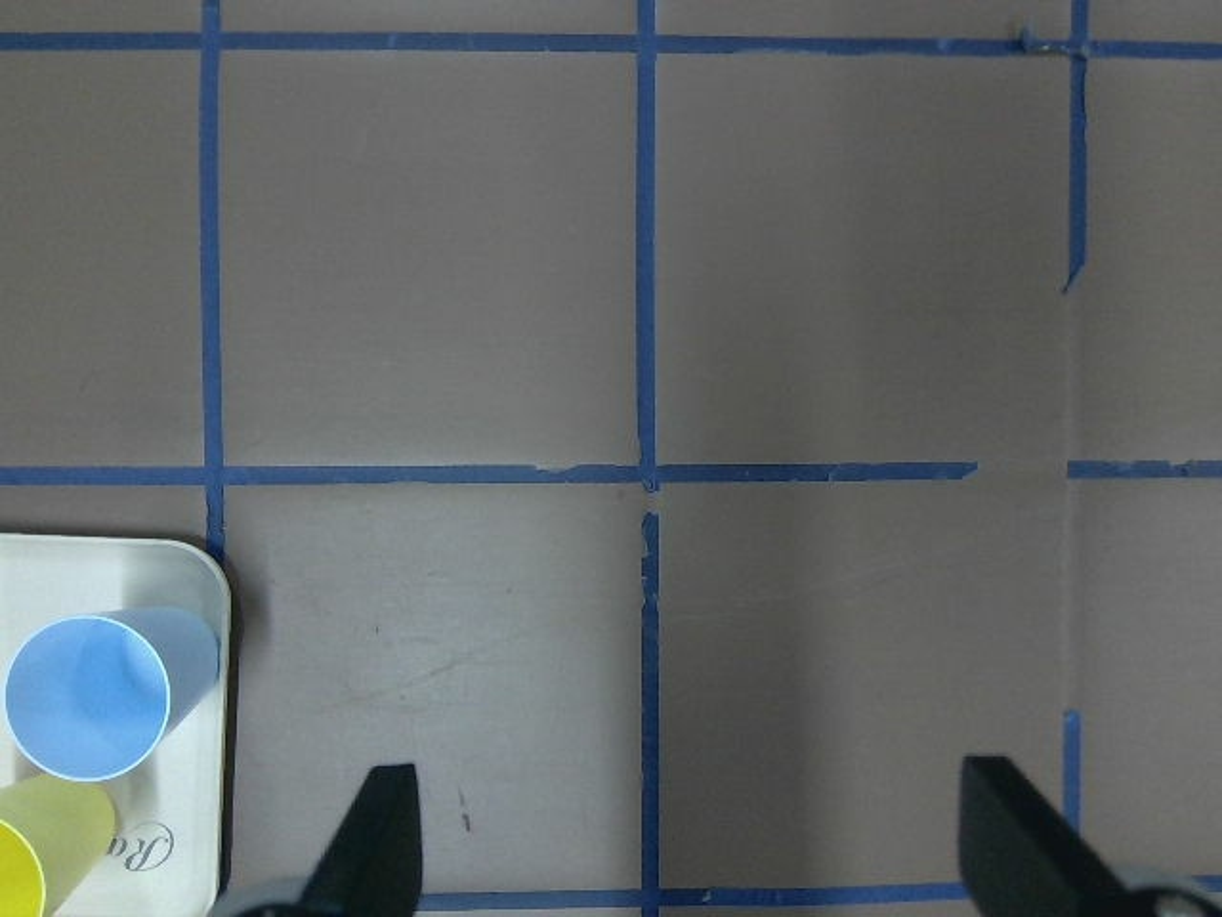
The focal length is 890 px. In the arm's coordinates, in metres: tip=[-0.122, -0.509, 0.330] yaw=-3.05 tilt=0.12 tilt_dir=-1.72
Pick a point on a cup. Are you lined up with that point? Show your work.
Cup: at (100, 686)
Going straight down, the gripper lands at: (627, 569)
Gap right in the picture ≈ -0.278 m
Gap up in the picture ≈ -0.052 m
Picture right, in the arm's axes = (cos(yaw), sin(yaw)) = (cos(-3.05), sin(-3.05)) = (-0.996, -0.091)
Picture up, in the arm's axes = (-sin(yaw), cos(yaw)) = (0.091, -0.996)
Move = gap right × picture right + gap up × picture up = -0.278 × (-0.996, -0.091) + (-0.052) × (0.091, -0.996) = (0.272, 0.077) m
Target = tip + move = (-0.122, -0.509) + (0.272, 0.077) = (0.150, -0.432) m
Length of the move = √(0.272² + 0.077²) = 0.283 m
Lined up (within 0.02 m)? 0.283 ≥ 0.02, so no
